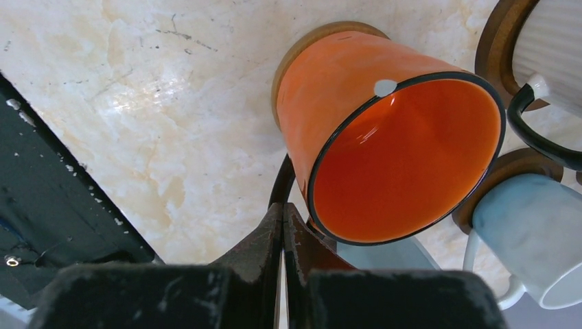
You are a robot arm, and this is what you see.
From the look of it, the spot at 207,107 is 0.185 metres from the camera.
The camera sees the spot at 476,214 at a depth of 0.288 metres.
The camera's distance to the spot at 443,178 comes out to 0.154 metres.
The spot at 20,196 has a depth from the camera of 0.190 metres.
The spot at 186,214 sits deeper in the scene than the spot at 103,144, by 0.047 metres.
